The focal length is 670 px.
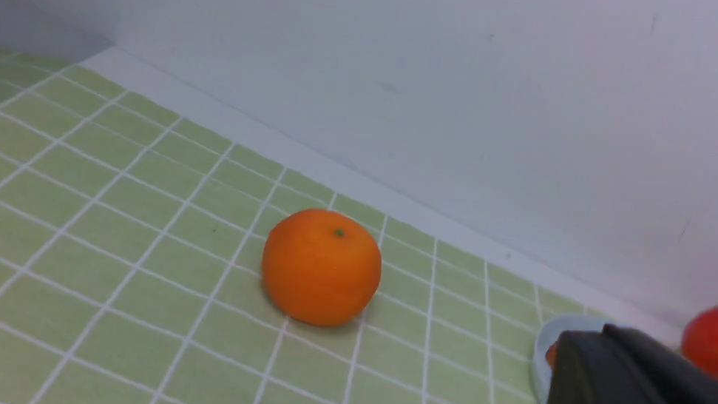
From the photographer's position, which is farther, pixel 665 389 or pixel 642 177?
pixel 642 177

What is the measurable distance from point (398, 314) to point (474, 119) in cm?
20.8

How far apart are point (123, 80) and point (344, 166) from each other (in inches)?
7.79

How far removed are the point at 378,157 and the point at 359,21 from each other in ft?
0.407

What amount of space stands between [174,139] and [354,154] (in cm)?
17.5

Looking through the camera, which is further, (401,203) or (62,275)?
(401,203)

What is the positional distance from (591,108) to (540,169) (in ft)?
0.220

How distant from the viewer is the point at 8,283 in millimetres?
333

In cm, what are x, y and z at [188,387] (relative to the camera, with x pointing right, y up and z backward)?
(-8.5, -9.2, -32.9)

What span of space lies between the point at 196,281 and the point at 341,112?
254mm

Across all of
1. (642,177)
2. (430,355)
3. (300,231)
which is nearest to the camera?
(300,231)

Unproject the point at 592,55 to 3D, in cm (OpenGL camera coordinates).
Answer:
(18.4, 11.6, -53.5)

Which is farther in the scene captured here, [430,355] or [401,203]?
[401,203]

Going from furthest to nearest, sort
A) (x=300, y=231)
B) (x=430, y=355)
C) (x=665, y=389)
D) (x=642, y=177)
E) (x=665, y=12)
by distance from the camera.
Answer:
(x=642, y=177), (x=665, y=12), (x=430, y=355), (x=300, y=231), (x=665, y=389)

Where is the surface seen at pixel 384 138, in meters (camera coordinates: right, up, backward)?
(0.023, 0.057, -0.602)

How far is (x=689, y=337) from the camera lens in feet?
1.760

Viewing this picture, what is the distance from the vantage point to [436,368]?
423 millimetres

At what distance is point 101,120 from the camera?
0.479 metres

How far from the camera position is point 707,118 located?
21.47 inches

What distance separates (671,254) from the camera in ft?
1.993

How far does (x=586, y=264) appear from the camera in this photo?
625 millimetres

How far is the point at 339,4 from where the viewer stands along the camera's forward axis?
55.3 centimetres

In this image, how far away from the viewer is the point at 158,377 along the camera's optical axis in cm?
32.7
